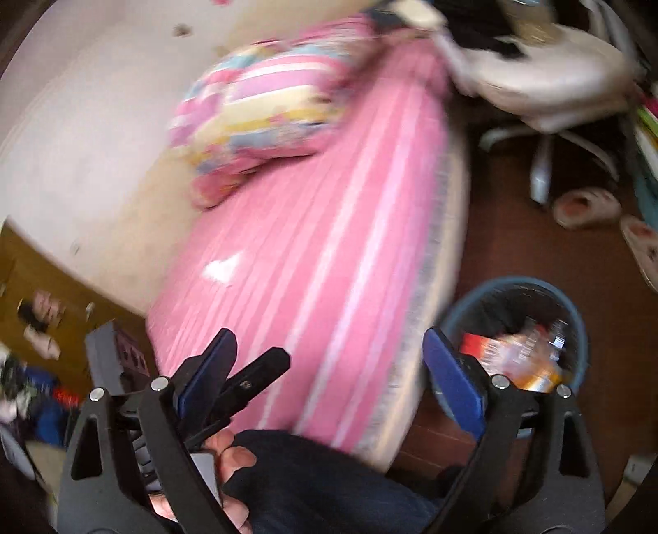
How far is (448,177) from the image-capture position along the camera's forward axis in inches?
23.17

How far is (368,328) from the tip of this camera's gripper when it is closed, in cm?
28.2

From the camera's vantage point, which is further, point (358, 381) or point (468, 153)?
point (468, 153)

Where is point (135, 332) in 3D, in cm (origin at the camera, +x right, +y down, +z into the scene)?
(-150.5, 52.9, 149.2)

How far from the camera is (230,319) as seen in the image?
562mm

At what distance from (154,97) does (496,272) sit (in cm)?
268.0

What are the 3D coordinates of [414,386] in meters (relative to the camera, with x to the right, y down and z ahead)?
(0.182, 0.260, 0.475)

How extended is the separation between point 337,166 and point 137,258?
1.811 m

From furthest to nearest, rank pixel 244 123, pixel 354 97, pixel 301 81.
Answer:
pixel 354 97 → pixel 244 123 → pixel 301 81

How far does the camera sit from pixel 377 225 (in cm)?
45.2

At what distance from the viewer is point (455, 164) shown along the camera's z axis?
625mm

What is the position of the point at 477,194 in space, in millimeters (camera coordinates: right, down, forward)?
(562, -265, 820)

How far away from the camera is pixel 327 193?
532mm

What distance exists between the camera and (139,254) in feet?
5.135

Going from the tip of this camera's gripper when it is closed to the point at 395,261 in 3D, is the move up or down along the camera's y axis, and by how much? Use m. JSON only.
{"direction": "up", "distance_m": 0.042}

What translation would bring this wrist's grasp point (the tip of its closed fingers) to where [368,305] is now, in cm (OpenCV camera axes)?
(6.3, 3.0, 27.9)

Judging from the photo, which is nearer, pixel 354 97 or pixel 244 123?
pixel 244 123

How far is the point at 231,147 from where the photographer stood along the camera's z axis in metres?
0.731

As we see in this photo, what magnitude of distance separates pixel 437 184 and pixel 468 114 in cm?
58.1

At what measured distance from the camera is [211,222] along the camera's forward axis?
1394 millimetres

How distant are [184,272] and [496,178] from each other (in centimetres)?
163.5

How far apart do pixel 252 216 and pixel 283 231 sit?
28.9 centimetres

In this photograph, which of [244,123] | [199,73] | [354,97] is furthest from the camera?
[199,73]

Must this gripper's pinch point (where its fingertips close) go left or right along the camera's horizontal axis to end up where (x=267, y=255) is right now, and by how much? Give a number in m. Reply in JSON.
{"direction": "left", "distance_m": 0.145}

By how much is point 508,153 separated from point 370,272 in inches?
35.03

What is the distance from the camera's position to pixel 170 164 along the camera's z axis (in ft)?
5.542

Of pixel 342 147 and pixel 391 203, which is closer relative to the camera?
pixel 391 203
